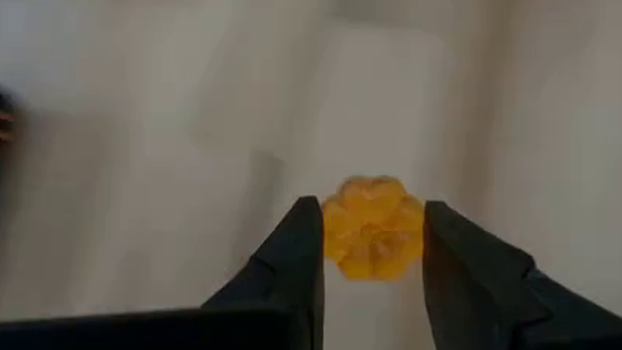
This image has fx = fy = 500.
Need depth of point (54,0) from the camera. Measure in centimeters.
22 cm.
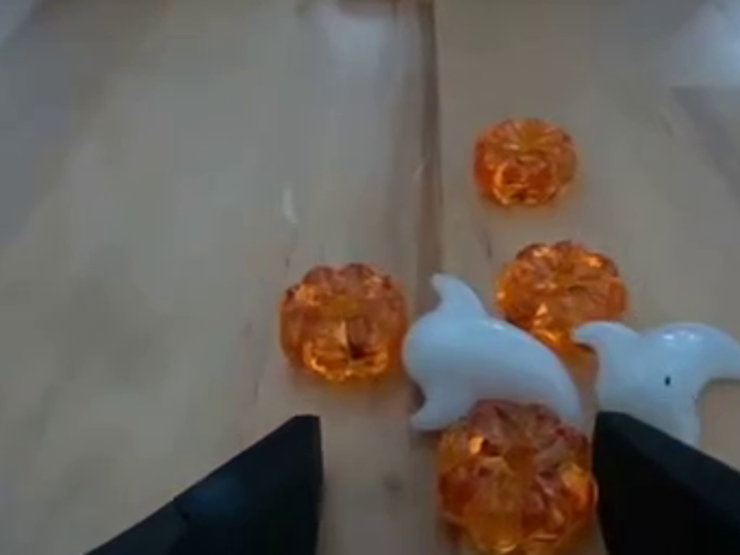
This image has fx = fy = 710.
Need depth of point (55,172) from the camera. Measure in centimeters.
18 cm.
